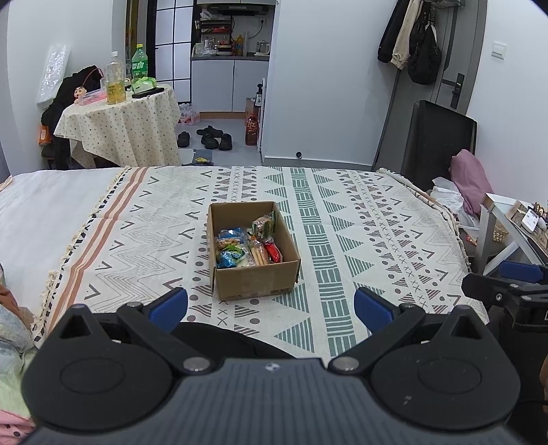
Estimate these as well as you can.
point (350,159) range from camera (metres): 2.0
depth at point (279,130) (metres): 1.8
point (350,159) distance from point (363,128) (metres): 0.3
point (363,128) camera range (metres): 1.8
shallower of point (191,311) and point (388,373): point (388,373)
range point (388,373) to point (279,130) (metres): 1.9
